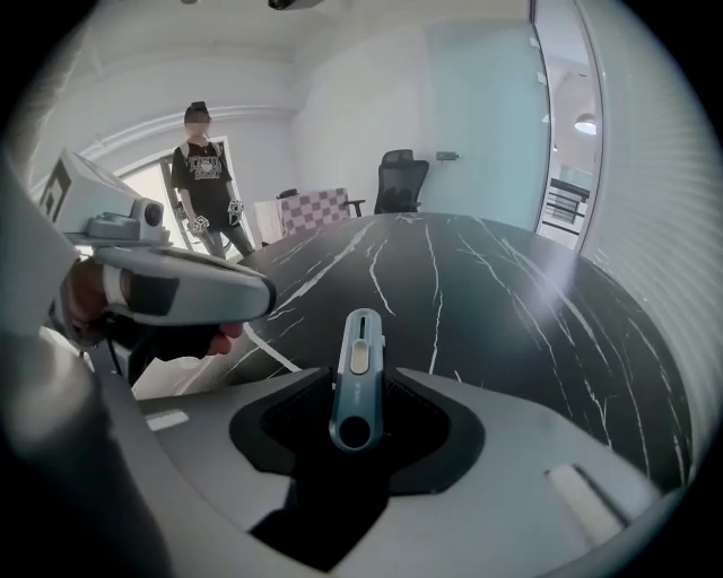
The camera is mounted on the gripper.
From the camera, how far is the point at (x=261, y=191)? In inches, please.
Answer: Somewhere near 91.1 inches.
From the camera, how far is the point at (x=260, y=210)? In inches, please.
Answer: Somewhere near 61.9 inches.
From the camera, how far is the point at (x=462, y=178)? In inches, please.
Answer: Somewhere near 49.4 inches.
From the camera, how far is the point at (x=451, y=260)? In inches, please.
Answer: Somewhere near 10.1 inches.
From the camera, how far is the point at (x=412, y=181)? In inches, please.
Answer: Somewhere near 57.6 inches.
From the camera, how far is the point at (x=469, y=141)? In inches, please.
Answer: Somewhere near 41.2 inches.
